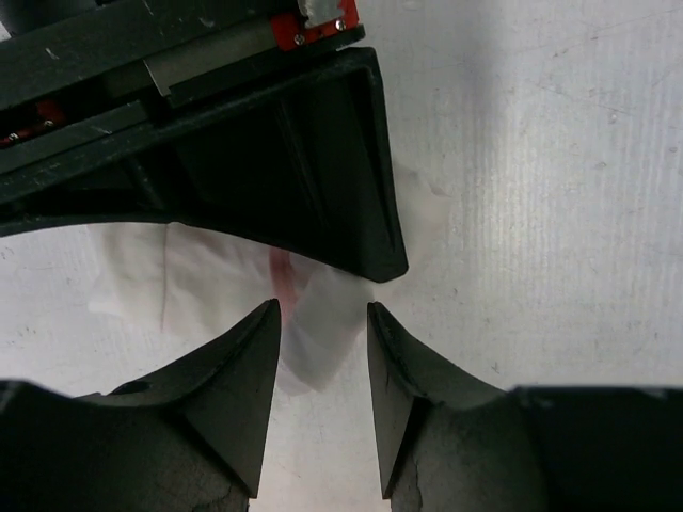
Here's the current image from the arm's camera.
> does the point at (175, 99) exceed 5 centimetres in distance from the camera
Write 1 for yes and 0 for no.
1
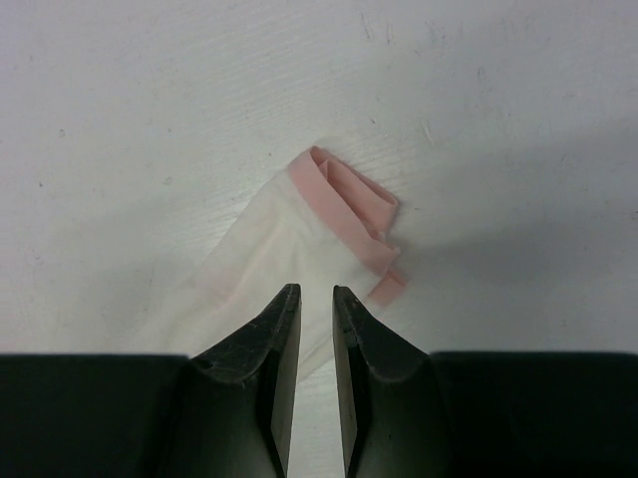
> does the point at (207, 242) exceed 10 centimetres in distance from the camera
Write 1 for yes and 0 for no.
1
